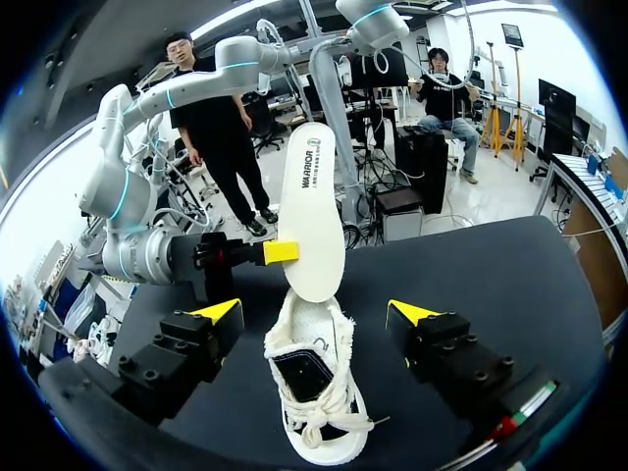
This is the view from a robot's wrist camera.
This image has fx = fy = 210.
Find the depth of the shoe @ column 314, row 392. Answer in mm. 153 mm
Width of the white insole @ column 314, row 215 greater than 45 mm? yes
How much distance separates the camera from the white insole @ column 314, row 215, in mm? 246 mm
